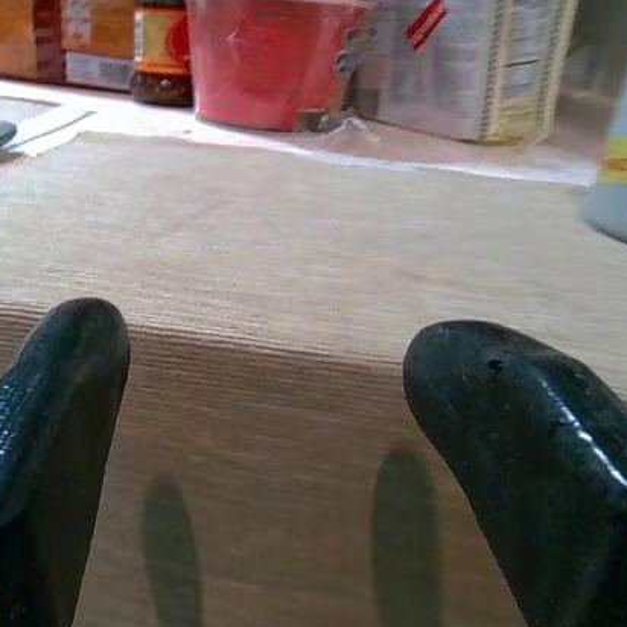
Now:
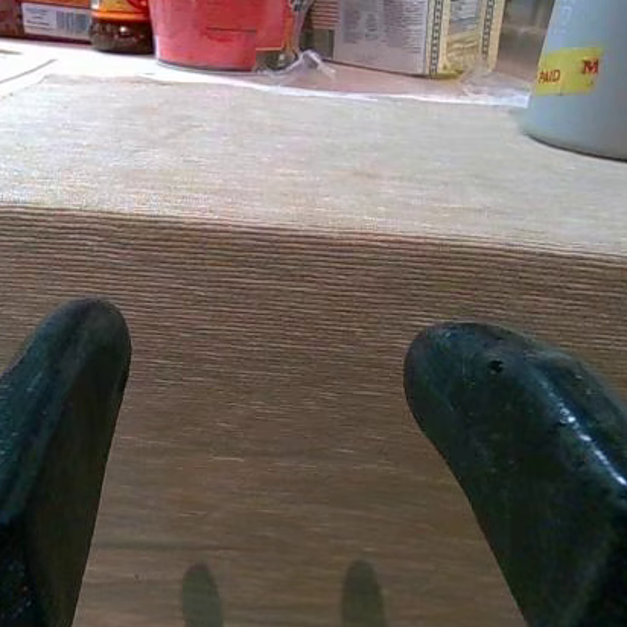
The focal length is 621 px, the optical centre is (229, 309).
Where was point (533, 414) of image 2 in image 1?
on the gripper
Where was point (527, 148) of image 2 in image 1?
[589, 241]
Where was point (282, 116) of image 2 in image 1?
[320, 191]
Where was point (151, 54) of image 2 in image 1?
[191, 108]
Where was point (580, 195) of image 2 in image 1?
out of view
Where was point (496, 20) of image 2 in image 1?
[554, 87]
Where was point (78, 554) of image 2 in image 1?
on the gripper
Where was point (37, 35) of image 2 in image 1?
[79, 84]
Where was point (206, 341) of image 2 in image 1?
[218, 467]
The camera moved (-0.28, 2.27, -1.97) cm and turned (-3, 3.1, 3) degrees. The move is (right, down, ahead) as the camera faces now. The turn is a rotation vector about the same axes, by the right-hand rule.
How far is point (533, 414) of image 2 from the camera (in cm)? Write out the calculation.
In image 1: it moves with the camera, so can't triangulate
Depth ≈ 7.0 cm
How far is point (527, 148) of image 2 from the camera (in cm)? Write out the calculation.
In image 1: (589, 241)
Lens distortion: small
Corrected for the turn = (589, 241) rotated by (3, -3.1, -3) degrees = (543, 193)
Shift in y = 193 - 148 = 45 px
Pixels from centre = 193 - 309 = -116 px
Depth = (focal length × move down - pixels from centre × move ahead) / shift = (621 × 2.27 - (-116) × (-1.97)) / 45 = (1409.67 - 228.52) / 45 = 1181.15 / 45 = 26.2 cm
